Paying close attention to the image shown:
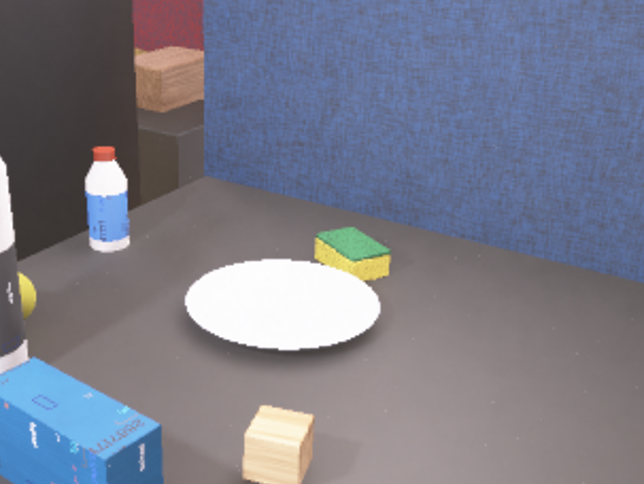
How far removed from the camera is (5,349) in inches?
35.04

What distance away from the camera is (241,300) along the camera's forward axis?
1115 millimetres

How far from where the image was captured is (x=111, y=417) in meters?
0.714

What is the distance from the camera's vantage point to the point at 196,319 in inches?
40.62

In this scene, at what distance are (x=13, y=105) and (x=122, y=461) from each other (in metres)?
0.822

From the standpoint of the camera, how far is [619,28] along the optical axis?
45.65 inches

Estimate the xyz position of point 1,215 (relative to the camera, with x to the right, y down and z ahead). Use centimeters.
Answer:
(-31.4, -2.7, 84.6)

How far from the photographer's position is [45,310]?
3.508 feet

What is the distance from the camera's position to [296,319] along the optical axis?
107.7 cm

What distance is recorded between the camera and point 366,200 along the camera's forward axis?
1415mm

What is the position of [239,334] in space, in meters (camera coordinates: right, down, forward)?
(-0.097, 0.107, 1.021)

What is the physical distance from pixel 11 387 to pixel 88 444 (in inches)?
4.49
